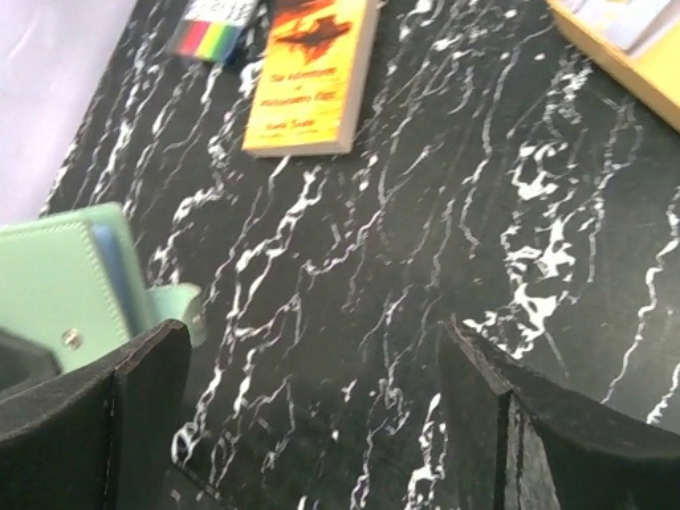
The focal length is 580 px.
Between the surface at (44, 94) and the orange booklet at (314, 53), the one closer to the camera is the orange booklet at (314, 53).
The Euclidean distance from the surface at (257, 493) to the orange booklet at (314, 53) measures 374 mm.
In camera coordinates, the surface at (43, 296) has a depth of 239 mm.
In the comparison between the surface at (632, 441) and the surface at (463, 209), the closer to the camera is the surface at (632, 441).
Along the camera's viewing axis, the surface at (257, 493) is 448 mm out.
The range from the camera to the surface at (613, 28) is 373 mm.
